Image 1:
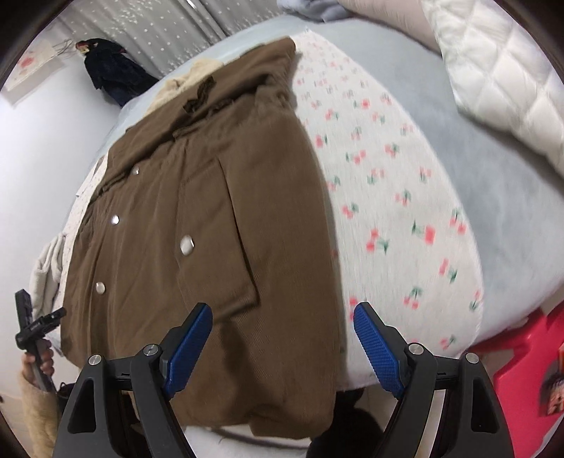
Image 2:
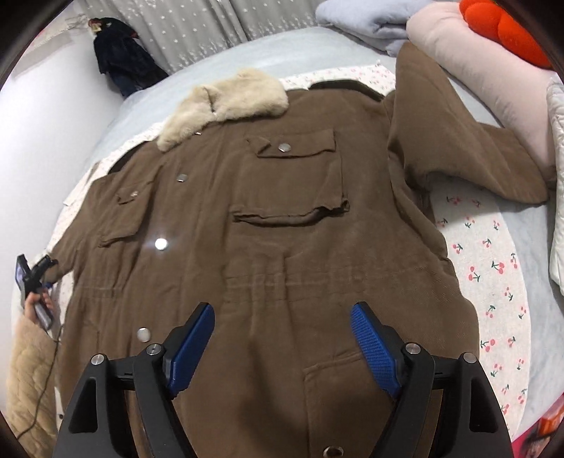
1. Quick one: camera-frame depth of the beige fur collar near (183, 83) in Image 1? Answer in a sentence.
The beige fur collar near (183, 83) in Image 1 lies at roughly 42.3 centimeters from the camera.
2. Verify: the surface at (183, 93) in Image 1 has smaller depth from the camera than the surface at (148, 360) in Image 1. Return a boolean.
False
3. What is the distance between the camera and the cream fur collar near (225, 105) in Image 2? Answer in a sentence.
From where the picture was taken, the cream fur collar near (225, 105) in Image 2 is about 31.5 centimeters away.
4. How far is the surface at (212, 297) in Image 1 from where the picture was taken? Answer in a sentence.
The z-distance from the camera to the surface at (212, 297) in Image 1 is 14.9 centimeters.
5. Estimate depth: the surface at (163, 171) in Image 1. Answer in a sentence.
In camera coordinates, the surface at (163, 171) in Image 1 has a depth of 26.4 centimeters.
